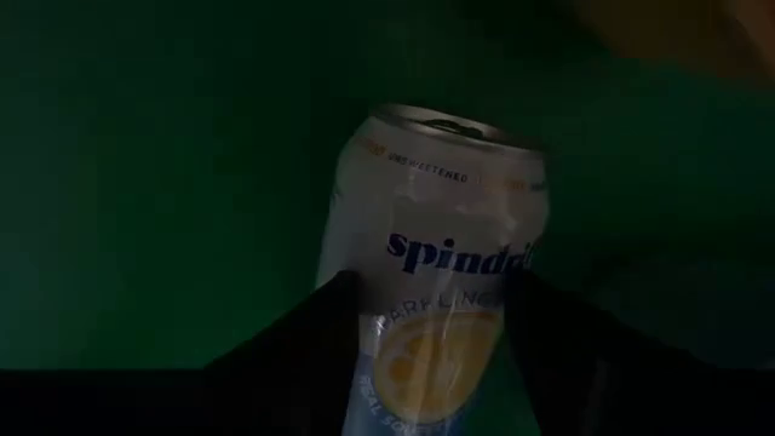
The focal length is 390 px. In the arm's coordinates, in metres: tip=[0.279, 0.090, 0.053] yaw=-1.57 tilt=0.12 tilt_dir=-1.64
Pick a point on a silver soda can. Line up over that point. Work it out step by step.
Silver soda can: at (440, 201)
Going straight down, the gripper lands at: (426, 290)
Error right in the image ≈ 0.002 m
Error up in the image ≈ 0.027 m
Image right, in the arm's axes = (cos(yaw), sin(yaw)) = (cos(-1.57), sin(-1.57)) = (0.001, -1.000)
Image up, in the arm's axes = (-sin(yaw), cos(yaw)) = (1.000, 0.001)
Move = error right × image right + error up × image up = 0.002 × (0.001, -1.000) + 0.027 × (1.000, 0.001) = (0.027, -0.002) m
Target = tip + move = (0.279, 0.090) + (0.027, -0.002) = (0.306, 0.088) m
Length of the move = √(0.027² + (-0.002)²) = 0.027 m
Lined up already (within 0.02 m)? 0.027 ≥ 0.02, so no
